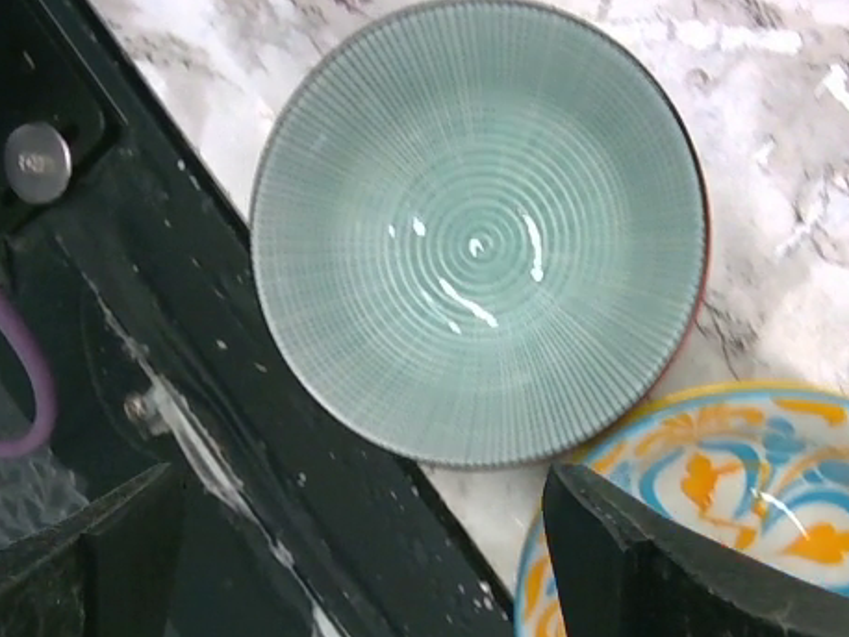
Which side is the floral cream-yellow bowl @ [785, 534] on compared to the black frame rail @ [264, 552] in the image, right or left?
Answer:
Right.
To place the pale teal bowl @ [479, 239] at the black frame rail @ [264, 552], which direction across the image would it travel, left or right?
Answer:
Left.
The pale teal bowl @ [479, 239] is the goal: which vertical direction on screen gets the floral cream-yellow bowl @ [785, 534] there?
Answer:
Up.
Down or up in the picture: which way must the pale teal bowl @ [479, 239] go to end up at the black frame rail @ [264, 552]?
Answer:
Down.
